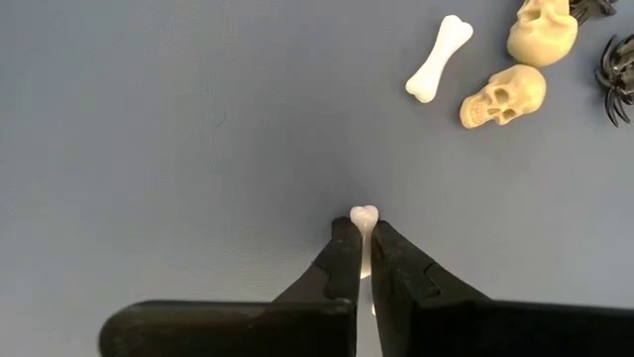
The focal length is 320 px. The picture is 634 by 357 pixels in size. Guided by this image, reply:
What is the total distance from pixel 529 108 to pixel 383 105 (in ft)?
0.137

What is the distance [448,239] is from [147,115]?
0.347ft

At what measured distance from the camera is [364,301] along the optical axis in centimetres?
9.0

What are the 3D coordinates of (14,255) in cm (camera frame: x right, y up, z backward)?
(-8.9, -2.1, -9.3)

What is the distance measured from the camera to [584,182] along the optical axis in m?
0.119

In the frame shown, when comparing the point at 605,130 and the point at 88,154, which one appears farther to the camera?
the point at 605,130

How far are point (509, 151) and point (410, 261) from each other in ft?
0.211

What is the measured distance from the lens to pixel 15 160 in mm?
85

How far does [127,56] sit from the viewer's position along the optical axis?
8.2 centimetres

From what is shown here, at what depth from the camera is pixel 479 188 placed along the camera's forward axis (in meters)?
0.112

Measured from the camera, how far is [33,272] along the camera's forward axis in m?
0.095

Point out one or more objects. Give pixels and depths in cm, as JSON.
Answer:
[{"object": "small white bone", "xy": [364, 218], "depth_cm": 10.3}, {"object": "black spider", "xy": [619, 71], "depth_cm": 10.5}]

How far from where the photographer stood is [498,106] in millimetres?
93

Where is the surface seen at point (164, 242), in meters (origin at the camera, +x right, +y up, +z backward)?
(-0.048, -0.019, -0.099)

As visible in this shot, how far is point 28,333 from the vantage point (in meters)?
0.100

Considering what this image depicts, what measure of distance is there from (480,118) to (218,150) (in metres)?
0.079

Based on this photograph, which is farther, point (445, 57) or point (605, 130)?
point (605, 130)
